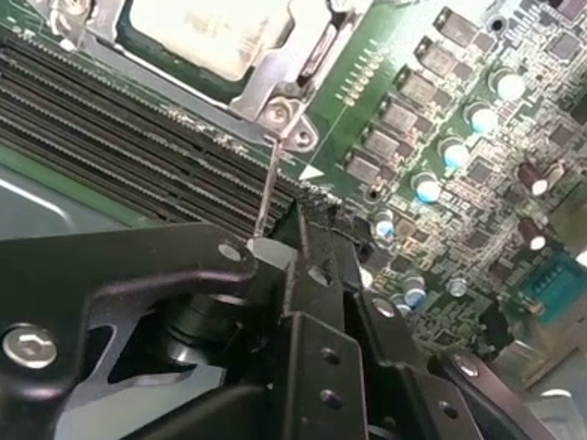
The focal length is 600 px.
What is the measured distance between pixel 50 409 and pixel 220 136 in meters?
0.15

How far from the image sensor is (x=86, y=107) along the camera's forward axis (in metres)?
0.20

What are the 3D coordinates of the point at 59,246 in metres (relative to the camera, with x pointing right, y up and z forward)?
(-0.035, -0.004, 0.087)

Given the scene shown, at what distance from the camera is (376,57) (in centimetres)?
19.0

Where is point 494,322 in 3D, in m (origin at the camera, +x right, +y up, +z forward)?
(0.078, -0.040, 0.229)

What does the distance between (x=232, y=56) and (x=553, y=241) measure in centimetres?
13.2

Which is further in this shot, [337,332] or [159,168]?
[159,168]

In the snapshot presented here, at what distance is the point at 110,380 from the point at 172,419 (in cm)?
2.5

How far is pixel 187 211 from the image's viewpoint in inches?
8.50

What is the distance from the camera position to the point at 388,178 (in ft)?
0.69

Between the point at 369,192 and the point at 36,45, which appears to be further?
the point at 369,192

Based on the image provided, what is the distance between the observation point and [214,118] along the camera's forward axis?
19.9 cm

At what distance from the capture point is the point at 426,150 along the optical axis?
0.670ft

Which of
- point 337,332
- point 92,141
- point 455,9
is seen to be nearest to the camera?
point 337,332

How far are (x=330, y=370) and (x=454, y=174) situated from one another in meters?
0.14

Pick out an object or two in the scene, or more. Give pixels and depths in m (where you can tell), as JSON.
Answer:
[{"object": "thin wire locking lever", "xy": [268, 186]}, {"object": "cpu cover", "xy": [313, 36], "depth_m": 0.182}]

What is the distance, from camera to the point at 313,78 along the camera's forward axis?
18.9 centimetres

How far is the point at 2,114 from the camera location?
0.20 meters
